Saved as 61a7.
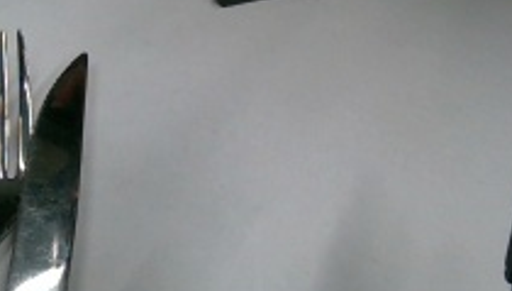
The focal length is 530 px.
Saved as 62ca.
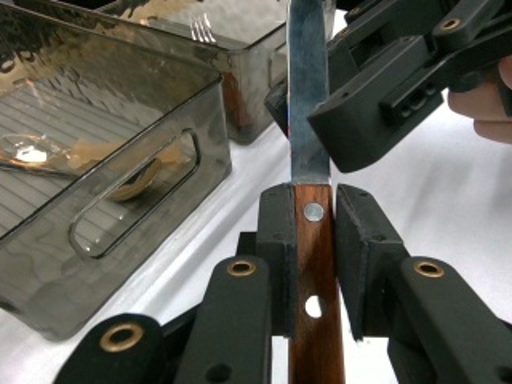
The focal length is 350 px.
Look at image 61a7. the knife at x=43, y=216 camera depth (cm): 13
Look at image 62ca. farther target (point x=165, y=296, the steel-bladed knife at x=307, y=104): point x=165, y=296
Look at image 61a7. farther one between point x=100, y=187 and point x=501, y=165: point x=501, y=165
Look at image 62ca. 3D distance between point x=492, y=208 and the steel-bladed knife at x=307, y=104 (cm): 19
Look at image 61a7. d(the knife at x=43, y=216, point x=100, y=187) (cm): 2
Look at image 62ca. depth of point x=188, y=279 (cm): 20
